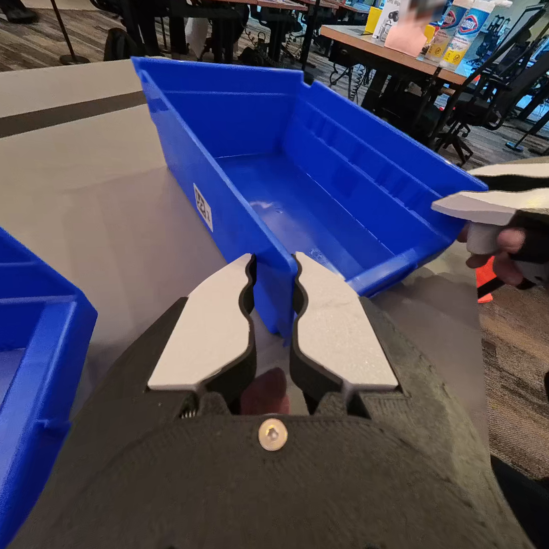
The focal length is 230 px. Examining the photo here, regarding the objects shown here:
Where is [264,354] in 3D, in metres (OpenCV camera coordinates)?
(-0.008, 0.062, 0.179)

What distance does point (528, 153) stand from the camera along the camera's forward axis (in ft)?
11.067

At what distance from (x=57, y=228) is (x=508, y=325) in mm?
1850

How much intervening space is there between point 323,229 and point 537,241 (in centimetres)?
17.9

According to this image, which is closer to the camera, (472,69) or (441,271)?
(441,271)

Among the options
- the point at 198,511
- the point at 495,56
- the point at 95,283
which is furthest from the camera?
the point at 495,56

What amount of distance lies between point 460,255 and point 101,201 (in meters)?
0.437

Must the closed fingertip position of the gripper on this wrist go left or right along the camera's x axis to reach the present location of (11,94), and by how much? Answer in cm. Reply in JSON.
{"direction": "left", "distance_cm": 37.8}

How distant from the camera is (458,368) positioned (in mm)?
205

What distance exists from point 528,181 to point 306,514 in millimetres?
288

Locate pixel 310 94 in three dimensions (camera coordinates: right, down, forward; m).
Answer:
(0.047, -0.236, 0.303)

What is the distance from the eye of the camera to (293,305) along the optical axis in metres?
0.106

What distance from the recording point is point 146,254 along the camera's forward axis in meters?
0.214

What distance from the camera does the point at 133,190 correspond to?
0.262 m

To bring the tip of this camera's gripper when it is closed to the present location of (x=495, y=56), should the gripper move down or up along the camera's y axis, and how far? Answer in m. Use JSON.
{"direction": "up", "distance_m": 1.177}

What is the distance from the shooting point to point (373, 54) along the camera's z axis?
3.857ft

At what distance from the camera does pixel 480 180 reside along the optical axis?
20.8 centimetres

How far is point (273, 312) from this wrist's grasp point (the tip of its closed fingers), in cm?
4.2

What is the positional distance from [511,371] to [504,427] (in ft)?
1.007

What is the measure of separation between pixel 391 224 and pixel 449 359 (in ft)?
0.484

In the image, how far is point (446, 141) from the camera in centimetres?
242.2

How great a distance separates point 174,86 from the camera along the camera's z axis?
0.242 meters

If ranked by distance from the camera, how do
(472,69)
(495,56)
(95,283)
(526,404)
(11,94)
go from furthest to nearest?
(472,69) → (495,56) → (526,404) → (11,94) → (95,283)

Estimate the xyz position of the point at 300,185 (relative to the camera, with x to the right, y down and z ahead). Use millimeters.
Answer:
(37, -126, 325)

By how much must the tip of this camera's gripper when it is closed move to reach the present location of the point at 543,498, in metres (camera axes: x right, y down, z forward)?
(0.284, 0.247, 0.101)

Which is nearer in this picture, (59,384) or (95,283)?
(59,384)
